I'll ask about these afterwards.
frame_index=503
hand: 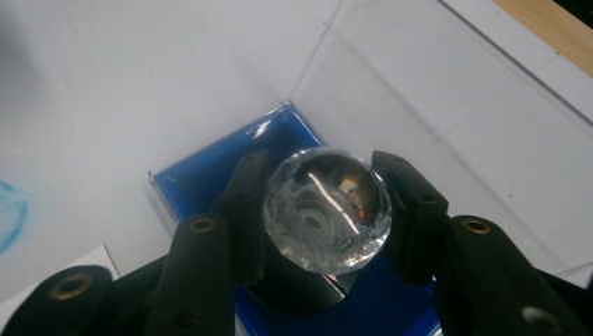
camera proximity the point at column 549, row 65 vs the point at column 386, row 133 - The point at column 386, row 133.
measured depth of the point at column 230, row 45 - 211 mm.
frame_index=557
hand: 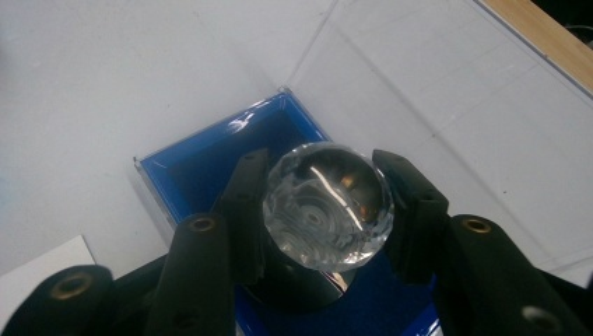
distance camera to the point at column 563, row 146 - 211 mm.
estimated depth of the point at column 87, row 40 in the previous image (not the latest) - 199 mm.
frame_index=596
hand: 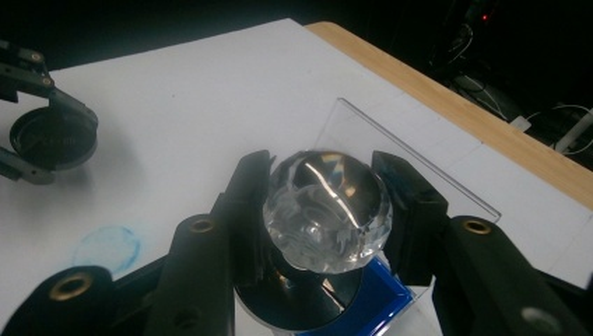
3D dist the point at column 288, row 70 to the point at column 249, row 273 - 397 mm.
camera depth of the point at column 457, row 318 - 62 mm.
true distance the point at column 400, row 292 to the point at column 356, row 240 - 163 mm.
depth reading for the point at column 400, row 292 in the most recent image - 213 mm.
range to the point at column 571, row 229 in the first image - 180 mm.
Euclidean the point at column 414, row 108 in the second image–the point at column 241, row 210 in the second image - 163 mm.
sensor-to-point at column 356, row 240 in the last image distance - 79 mm.
